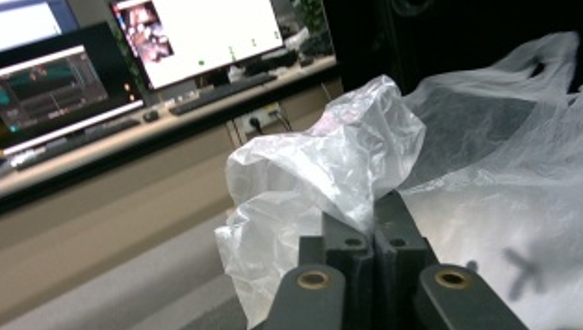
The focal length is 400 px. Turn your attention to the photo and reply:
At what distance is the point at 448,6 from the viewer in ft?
3.76

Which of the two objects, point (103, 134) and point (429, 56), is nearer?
point (429, 56)

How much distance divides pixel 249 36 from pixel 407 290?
5.855ft

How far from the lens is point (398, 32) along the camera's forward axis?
1231 millimetres

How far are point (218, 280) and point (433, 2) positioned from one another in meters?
1.40

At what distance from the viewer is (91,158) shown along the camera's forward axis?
3.204 ft

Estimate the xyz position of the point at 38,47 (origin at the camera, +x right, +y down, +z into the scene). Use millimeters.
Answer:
(-909, -423, 1552)

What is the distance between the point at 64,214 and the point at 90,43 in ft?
2.21

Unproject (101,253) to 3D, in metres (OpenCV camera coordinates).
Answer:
(-0.670, 0.315, 1.467)

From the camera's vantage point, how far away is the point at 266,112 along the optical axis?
1.65 m

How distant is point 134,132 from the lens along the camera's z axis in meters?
1.47

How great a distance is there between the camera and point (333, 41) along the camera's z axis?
1.30 metres

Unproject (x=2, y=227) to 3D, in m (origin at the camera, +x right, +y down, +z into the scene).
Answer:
(-0.879, 0.193, 1.293)

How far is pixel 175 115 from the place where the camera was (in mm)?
1540

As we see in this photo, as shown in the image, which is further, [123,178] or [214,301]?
[214,301]

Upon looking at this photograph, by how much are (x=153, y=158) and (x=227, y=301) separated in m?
0.65

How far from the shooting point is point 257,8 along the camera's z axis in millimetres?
1732

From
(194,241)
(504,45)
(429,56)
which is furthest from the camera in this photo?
(194,241)

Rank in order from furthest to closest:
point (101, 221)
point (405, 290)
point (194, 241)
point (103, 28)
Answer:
point (194, 241) → point (103, 28) → point (101, 221) → point (405, 290)

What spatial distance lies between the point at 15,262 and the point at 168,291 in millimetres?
661

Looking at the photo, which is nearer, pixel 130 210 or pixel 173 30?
pixel 130 210

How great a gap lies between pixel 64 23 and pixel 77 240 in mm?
3326

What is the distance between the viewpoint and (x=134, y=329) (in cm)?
166.4
